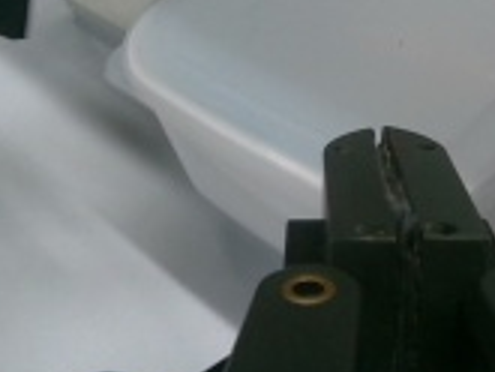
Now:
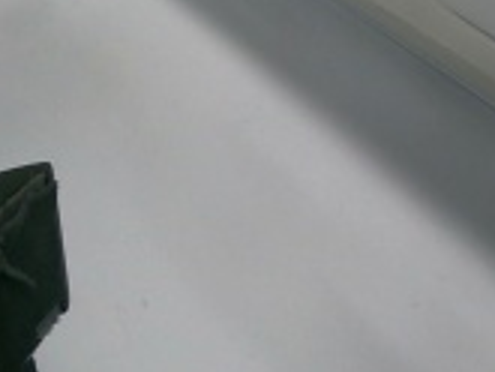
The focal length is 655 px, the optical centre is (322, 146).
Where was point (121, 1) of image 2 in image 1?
[27, 121]
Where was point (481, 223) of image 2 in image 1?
hidden
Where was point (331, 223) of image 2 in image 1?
[211, 311]
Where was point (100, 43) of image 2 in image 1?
[8, 163]
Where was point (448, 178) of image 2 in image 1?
hidden
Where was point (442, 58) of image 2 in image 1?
hidden
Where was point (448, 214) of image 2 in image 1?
hidden
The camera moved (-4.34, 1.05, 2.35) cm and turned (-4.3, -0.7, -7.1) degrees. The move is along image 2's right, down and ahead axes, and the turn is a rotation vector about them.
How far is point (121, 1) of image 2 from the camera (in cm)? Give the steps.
Same point in image 1: (27, 121)
Lens distortion: small
Corrected for the turn = (27, 121) rotated by (4.3, 0.7, 7.1) degrees = (43, 36)
Disparity in x = 43 - 121 = -78 px
Pixels from centre = 43 - 322 = -279 px
Depth = (focal length * move right - pixels from centre * move ahead) / disparity = (655 * (-4.34) - (-279) * 2.35) / (-78) = (-2842.7 - (-655.65)) / (-78) = -2187.05 / (-78) = 28.0 cm
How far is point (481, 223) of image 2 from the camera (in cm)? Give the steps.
Same point in image 1: hidden, so can't triangulate
Depth by eye ≈ 19.6 cm
